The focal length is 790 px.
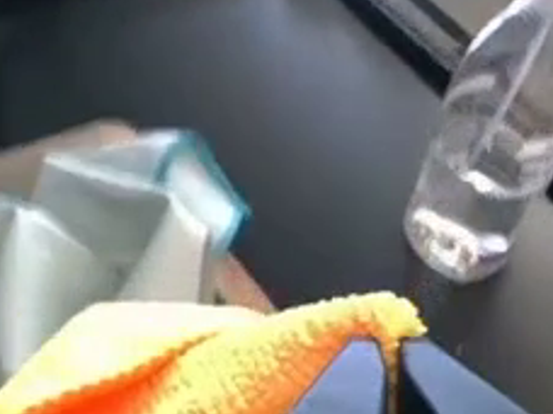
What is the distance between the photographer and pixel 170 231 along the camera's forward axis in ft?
1.286

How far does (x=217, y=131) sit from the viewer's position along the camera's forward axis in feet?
2.138

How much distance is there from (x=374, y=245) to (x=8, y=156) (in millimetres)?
256

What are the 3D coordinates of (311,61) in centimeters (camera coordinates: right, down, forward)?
(3.4, -13.3, 73.6)

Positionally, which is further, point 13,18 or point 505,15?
point 13,18

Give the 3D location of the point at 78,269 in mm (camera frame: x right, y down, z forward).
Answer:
(-98, 32, 400)

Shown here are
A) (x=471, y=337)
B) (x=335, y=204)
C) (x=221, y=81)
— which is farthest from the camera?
(x=221, y=81)

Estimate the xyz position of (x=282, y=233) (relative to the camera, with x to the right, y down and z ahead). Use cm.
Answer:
(0.5, 2.0, 57.8)

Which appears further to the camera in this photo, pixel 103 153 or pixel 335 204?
pixel 335 204

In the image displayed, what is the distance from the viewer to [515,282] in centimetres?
56.7

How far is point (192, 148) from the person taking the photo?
477 mm

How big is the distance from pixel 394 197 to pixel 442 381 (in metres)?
0.536

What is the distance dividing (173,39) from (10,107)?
0.165 m

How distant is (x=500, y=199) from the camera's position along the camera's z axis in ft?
1.638

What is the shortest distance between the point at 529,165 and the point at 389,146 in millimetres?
195

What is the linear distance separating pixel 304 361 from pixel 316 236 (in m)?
0.472

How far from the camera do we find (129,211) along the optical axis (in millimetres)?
408

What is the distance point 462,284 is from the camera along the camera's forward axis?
1.835 feet

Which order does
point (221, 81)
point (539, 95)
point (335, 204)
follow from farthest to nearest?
point (221, 81), point (335, 204), point (539, 95)

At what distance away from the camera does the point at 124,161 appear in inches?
18.03

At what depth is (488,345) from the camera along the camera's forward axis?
0.523 meters

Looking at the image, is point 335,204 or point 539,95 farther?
point 335,204
